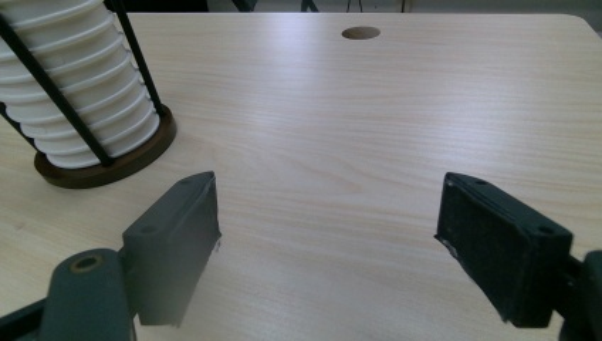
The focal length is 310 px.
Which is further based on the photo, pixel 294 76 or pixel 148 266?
pixel 294 76

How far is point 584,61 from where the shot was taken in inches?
11.09

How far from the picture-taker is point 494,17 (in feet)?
1.28

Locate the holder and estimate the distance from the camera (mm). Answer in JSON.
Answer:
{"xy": [107, 161], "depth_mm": 215}

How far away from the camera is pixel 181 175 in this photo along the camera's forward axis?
8.70 inches

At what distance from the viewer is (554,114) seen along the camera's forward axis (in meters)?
0.23

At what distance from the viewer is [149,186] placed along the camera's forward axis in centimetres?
21.5

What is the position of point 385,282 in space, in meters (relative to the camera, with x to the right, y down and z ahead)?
(0.041, 0.053, 0.147)

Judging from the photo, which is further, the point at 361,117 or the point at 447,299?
the point at 361,117

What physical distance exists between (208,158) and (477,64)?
270mm

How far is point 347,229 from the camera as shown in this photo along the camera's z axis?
0.17 metres

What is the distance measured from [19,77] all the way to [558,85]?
38.4cm

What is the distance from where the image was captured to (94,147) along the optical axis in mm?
206

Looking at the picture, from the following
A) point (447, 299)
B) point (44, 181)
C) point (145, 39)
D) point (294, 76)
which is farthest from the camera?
point (145, 39)

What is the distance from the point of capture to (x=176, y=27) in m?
0.50

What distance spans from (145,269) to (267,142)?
17.8 centimetres

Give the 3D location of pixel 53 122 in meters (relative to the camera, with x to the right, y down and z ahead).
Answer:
(-0.156, -0.030, 0.194)
